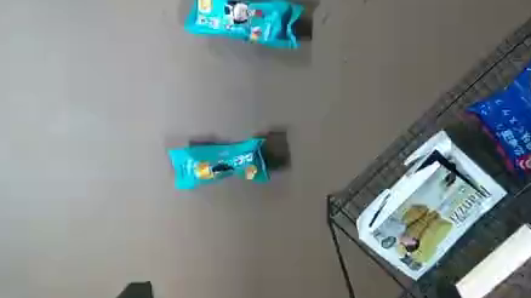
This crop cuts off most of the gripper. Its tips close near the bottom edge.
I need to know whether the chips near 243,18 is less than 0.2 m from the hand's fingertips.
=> No
